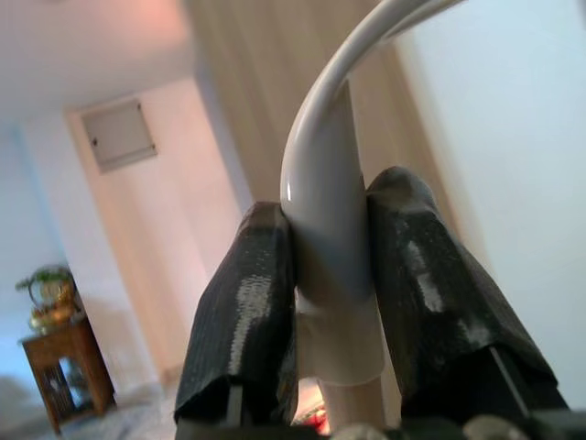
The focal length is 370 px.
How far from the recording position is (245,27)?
86.3 centimetres

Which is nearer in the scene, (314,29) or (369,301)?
(369,301)

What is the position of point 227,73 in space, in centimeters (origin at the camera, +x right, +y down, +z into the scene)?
(-15.5, -32.4, 86.1)

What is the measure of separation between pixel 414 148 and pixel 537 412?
0.860 meters

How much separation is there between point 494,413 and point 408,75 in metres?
0.903

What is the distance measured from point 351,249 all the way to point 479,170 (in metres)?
0.790

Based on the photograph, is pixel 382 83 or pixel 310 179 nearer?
pixel 310 179

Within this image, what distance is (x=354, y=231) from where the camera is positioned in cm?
8.3

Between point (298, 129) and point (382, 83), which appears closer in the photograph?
point (298, 129)

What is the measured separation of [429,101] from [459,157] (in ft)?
0.484

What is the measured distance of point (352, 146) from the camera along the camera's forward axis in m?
0.080

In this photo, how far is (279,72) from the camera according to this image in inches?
33.72

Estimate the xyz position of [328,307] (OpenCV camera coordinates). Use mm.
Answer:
(8, 23, 88)

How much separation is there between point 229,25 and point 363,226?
913mm

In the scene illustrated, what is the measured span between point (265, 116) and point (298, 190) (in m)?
0.798

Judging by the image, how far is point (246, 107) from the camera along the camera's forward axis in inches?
33.81

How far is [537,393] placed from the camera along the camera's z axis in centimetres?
8.2

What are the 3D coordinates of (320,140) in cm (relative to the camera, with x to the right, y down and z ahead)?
(0.5, -1.5, 7.6)

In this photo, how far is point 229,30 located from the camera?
0.865 meters

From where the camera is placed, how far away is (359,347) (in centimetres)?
9.2

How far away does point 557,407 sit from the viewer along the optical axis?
0.082 m
